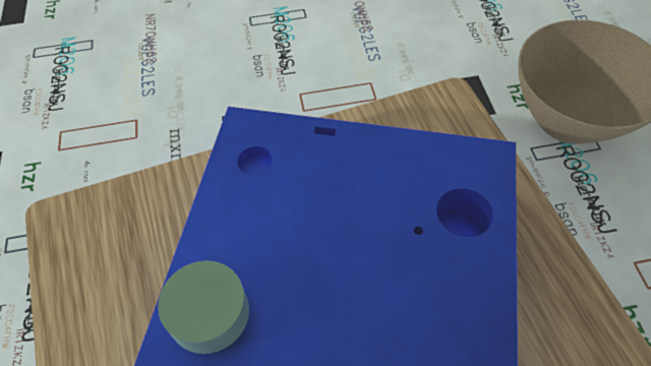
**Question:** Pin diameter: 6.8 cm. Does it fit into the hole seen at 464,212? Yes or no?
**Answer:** No.

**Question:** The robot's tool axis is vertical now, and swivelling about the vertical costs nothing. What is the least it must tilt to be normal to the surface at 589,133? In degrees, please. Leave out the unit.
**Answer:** 69

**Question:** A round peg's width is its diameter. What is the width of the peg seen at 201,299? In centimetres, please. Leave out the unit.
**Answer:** 4.3

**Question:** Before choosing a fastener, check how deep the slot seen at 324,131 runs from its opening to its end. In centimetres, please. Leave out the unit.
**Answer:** 0.8

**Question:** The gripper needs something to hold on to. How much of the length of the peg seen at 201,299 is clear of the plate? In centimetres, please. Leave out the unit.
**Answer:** 1.9

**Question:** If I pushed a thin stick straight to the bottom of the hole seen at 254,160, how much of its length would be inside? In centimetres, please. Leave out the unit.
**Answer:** 0.8

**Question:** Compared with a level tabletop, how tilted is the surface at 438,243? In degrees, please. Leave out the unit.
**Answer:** 0

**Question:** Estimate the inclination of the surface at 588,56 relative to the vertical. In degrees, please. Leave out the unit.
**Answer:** 28

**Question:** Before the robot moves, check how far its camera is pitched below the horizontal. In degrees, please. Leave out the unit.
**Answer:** 57

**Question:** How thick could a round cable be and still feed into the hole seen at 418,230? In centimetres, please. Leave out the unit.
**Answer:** 0.6

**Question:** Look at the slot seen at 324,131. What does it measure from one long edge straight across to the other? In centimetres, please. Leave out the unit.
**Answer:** 0.6

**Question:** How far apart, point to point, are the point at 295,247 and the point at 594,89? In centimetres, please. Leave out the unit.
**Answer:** 28.6

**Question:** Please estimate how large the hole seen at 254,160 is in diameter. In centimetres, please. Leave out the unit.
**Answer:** 2.2

